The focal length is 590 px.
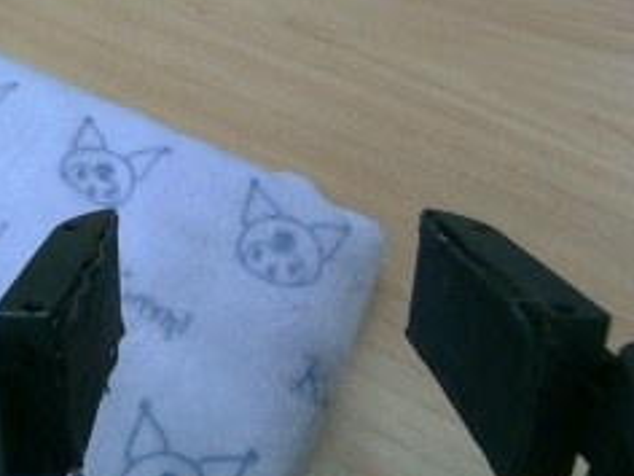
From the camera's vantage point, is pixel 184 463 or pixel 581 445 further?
pixel 184 463

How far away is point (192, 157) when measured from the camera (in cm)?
15.0

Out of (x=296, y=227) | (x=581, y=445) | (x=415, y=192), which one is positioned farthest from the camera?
(x=415, y=192)

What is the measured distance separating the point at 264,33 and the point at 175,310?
0.140 metres

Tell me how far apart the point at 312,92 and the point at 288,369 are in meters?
0.118

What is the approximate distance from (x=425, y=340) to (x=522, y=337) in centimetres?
2.7

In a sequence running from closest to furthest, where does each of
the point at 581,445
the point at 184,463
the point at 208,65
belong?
1. the point at 581,445
2. the point at 184,463
3. the point at 208,65

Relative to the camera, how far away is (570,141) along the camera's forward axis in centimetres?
21.0

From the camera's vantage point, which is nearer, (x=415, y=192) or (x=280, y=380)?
(x=280, y=380)

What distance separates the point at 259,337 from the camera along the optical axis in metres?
0.131

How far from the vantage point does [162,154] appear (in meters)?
0.150

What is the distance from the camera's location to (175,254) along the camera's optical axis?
137 mm

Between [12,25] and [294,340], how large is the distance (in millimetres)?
188

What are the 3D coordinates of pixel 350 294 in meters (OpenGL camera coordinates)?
(0.007, -0.014, -0.145)

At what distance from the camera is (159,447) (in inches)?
4.63

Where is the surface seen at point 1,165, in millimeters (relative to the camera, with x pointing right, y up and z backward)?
(-84, 19, -143)

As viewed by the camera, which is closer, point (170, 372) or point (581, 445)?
point (581, 445)

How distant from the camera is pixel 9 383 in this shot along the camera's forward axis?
65 mm

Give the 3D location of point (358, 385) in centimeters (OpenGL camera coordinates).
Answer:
(1.0, -3.8, -15.7)

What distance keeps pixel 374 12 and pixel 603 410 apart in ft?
0.664

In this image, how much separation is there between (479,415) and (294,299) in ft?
0.188

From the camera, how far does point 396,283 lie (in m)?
0.175

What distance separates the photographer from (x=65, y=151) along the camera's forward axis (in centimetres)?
14.7
